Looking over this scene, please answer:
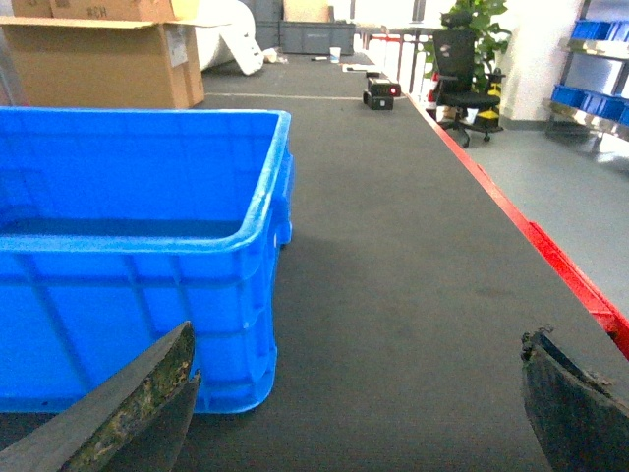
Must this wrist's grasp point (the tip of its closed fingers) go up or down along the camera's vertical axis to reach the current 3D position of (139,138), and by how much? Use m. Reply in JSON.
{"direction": "up", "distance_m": 0.158}

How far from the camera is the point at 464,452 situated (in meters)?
0.303

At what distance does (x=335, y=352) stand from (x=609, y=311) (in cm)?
32.8

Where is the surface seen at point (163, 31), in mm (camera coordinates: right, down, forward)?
(-429, -575, 1062)

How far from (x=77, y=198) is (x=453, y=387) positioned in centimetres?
54.1

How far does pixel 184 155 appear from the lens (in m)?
0.513

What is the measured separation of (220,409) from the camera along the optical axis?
1.021 ft

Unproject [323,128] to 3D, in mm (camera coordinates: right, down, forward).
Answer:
(7, -320, 1092)

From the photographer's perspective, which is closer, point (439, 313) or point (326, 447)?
point (326, 447)

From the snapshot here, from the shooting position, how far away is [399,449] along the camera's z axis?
30.4 centimetres

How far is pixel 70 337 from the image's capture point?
0.857 ft

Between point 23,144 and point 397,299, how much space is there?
1.698 feet

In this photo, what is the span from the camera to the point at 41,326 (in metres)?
0.256

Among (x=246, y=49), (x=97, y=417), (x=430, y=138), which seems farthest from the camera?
(x=246, y=49)

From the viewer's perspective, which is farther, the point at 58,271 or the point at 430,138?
the point at 430,138

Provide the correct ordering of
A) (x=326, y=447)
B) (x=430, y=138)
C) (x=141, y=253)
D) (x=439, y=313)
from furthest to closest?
(x=430, y=138)
(x=439, y=313)
(x=326, y=447)
(x=141, y=253)

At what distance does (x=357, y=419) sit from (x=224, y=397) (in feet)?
0.358

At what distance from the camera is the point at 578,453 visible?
0.078 meters

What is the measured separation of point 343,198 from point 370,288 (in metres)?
0.267

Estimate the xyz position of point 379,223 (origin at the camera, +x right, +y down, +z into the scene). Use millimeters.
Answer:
(91, -31, 611)

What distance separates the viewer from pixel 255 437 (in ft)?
1.015

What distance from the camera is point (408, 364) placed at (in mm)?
368

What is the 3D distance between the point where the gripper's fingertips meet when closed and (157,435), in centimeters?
5.0

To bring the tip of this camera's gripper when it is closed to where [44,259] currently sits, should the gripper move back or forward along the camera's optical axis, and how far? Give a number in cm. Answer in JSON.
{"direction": "forward", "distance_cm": 12.5}

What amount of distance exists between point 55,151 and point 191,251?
42.1 centimetres

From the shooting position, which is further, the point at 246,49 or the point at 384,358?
the point at 246,49

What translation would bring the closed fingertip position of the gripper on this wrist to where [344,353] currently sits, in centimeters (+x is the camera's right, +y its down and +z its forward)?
(1.3, 8.3, 27.7)
